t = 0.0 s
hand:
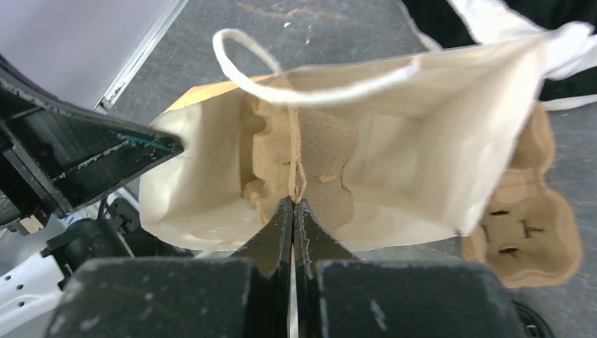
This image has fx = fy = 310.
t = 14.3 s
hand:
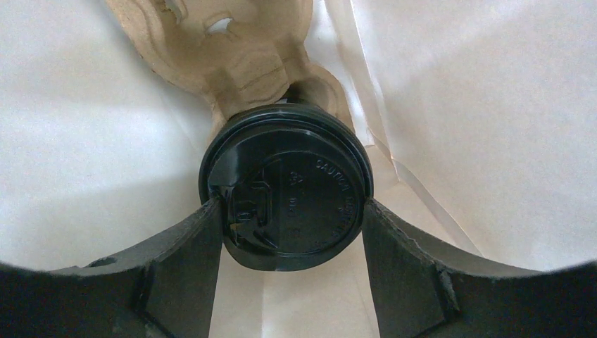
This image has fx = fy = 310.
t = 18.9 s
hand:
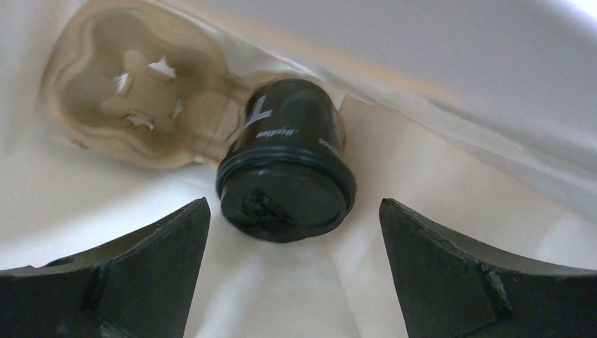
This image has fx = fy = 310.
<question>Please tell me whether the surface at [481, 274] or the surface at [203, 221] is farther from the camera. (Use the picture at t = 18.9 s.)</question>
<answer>the surface at [203, 221]</answer>
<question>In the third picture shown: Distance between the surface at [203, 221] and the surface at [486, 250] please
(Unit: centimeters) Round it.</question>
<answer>~11 centimeters</answer>
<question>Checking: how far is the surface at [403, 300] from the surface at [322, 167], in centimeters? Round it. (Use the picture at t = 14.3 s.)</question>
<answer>Just about 6 centimeters.</answer>
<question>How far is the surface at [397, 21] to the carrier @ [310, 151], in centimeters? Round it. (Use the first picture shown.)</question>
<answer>It comes to 38 centimeters.</answer>
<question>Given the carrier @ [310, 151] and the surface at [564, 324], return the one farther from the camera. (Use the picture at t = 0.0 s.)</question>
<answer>The surface at [564, 324] is the more distant one.</answer>
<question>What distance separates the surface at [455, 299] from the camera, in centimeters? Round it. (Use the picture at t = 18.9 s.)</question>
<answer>Around 8 centimeters.</answer>
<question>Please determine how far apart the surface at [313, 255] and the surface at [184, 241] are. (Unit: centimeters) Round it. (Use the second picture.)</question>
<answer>~7 centimeters</answer>
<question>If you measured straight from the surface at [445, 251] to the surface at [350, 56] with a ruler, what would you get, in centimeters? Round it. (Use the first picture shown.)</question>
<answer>It comes to 31 centimeters.</answer>
